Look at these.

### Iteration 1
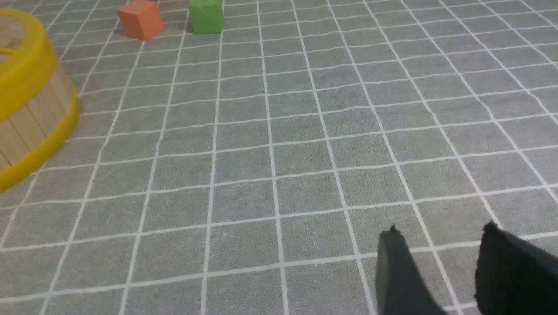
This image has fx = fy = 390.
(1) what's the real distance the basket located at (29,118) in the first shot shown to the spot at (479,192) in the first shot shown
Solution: ~34.8 centimeters

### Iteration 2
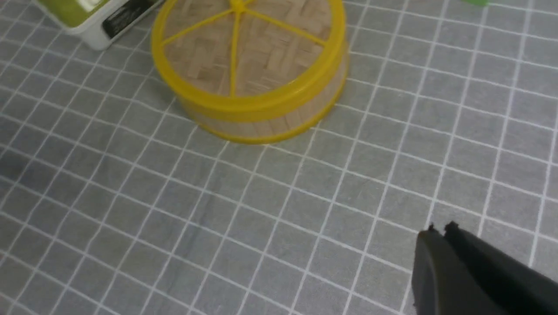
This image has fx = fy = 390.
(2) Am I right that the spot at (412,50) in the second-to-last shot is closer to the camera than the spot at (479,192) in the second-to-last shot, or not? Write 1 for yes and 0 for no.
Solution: 0
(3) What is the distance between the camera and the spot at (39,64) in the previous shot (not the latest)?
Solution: Approximately 32.6 centimeters.

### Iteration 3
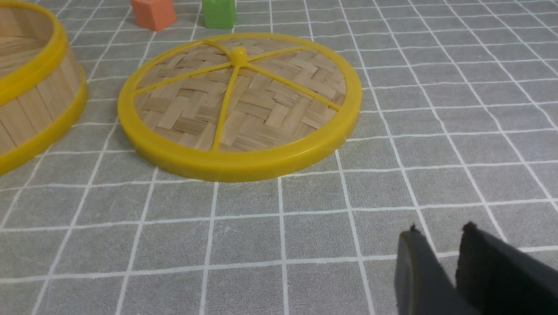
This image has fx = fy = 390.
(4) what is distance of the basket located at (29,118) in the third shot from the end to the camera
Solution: It's roughly 31.9 centimeters from the lens.
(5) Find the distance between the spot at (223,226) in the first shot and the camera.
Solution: I'd say 27.4 centimeters.
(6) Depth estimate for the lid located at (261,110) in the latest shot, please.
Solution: Looks like 32.2 centimeters.
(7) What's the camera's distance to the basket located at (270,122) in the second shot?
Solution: 43.7 centimeters.
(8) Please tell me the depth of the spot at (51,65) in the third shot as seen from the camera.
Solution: 32.7 centimeters from the camera.
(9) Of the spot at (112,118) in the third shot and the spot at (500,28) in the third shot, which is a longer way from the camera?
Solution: That would be the spot at (500,28) in the third shot.
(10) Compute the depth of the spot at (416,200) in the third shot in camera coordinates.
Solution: Close to 28.1 centimeters.
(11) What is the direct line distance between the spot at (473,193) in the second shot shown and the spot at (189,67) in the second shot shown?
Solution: About 33.8 centimeters apart.
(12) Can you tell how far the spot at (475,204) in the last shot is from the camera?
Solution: Approximately 27.7 centimeters.
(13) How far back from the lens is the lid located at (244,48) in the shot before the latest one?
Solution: The depth is 44.4 centimeters.
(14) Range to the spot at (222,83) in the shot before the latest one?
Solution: Approximately 43.1 centimeters.
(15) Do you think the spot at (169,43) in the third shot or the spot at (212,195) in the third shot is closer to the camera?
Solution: The spot at (212,195) in the third shot, it seems.
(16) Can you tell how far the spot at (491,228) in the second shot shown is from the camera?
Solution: Estimated at 39.7 centimeters.
